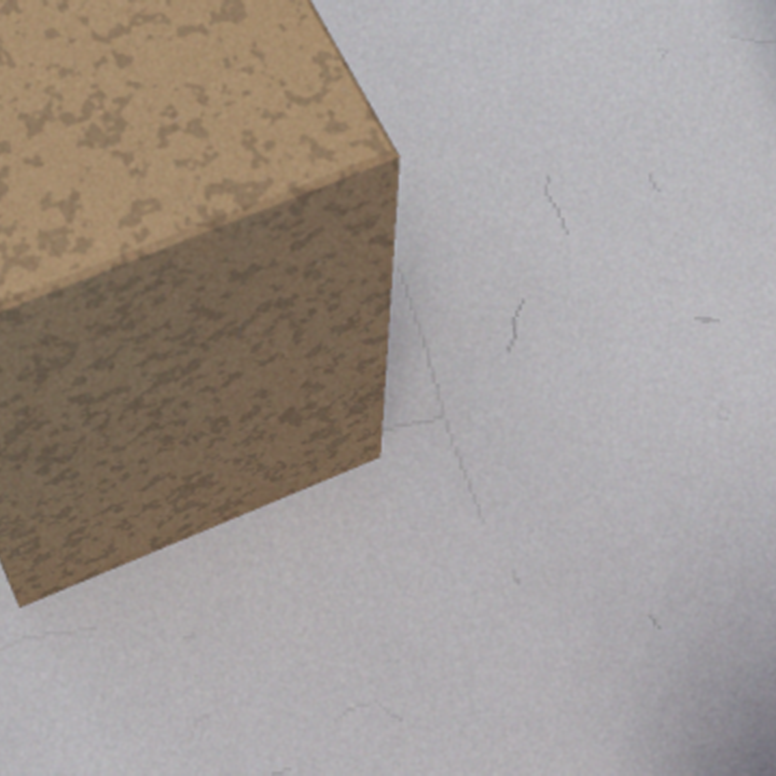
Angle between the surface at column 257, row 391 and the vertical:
0 degrees
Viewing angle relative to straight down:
27 degrees
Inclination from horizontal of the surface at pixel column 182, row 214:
0 degrees
